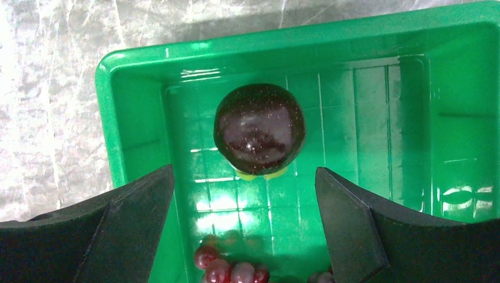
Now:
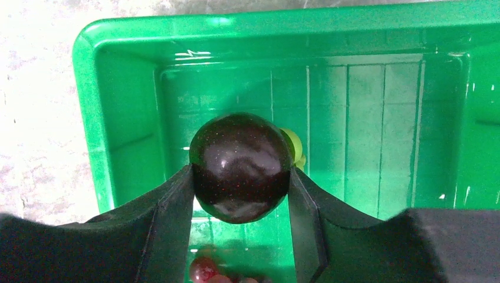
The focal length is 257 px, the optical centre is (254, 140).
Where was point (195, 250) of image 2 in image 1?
[200, 241]
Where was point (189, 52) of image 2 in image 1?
[185, 71]
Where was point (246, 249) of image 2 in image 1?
[243, 239]
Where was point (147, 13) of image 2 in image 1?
[154, 42]
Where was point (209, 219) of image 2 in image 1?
[210, 212]
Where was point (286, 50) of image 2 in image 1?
[262, 63]
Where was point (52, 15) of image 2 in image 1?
[82, 50]
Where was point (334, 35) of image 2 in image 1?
[292, 49]
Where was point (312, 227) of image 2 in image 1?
on the gripper
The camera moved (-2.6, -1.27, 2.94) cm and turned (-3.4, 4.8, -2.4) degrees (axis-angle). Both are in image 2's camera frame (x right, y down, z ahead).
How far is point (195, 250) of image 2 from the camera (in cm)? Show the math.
In image 1: (200, 241)
Lens distortion: small
Without the rotation = (200, 241) rotated by (3.4, -4.8, 2.4) degrees = (175, 223)
Disparity in y = 223 - 250 = -27 px
Pixels from centre = 223 - 140 = 83 px
Depth = (focal length * move down - pixels from centre * move ahead) / disparity = (257 * (-1.27) - 83 * 2.94) / (-27) = (-326.39 - 244.02) / (-27) = -570.41 / (-27) = 21.1 cm
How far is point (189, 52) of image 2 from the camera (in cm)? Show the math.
In image 1: (185, 71)
Lens distortion: small
Without the rotation = (185, 71) rotated by (3.4, -4.8, 2.4) degrees = (163, 49)
Disparity in x = 163 - 189 = -26 px
Pixels from centre = 163 - 254 = -91 px
Depth = (focal length * move right - pixels from centre * move ahead) / disparity = (257 * (-2.6) - (-91) * 2.94) / (-26) = (-668.2 - (-267.54)) / (-26) = -400.66 / (-26) = 15.4 cm
